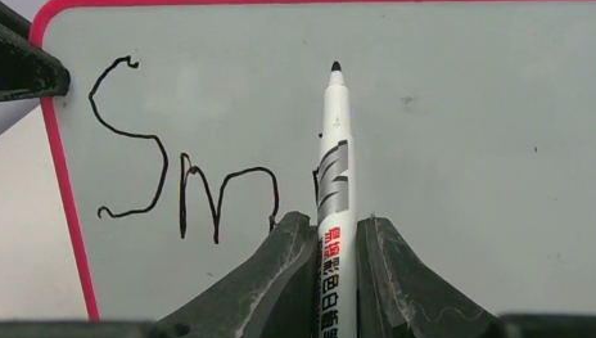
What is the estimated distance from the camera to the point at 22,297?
48.5 cm

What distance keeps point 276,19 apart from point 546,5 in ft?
0.310

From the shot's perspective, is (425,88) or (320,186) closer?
(320,186)

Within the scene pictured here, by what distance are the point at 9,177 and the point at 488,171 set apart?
20.95 inches

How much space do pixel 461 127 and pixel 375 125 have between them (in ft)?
0.105

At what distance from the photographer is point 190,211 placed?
244 millimetres

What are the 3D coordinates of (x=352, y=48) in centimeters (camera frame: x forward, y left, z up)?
(20.1, -2.0, 4.4)

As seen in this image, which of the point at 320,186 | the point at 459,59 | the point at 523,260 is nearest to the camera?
the point at 320,186

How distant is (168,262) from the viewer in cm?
25.7

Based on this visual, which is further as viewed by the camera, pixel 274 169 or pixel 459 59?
pixel 274 169

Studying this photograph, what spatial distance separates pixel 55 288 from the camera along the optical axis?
485 millimetres

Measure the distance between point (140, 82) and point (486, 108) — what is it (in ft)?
0.443

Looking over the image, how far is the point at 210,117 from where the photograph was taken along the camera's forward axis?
0.226 meters

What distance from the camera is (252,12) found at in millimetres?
207

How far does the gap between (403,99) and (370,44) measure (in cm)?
2.4

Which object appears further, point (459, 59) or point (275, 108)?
point (275, 108)

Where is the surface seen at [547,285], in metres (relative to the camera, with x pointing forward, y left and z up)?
(0.214, -0.100, -0.047)

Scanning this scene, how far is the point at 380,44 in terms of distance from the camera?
19.8 cm

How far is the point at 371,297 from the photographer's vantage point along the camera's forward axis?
0.093m

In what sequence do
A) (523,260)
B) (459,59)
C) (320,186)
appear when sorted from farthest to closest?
(523,260), (459,59), (320,186)

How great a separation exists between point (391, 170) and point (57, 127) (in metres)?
0.143

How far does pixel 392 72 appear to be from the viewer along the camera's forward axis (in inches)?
7.90

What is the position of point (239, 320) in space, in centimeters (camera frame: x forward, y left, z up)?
(7.9, 0.8, -2.1)
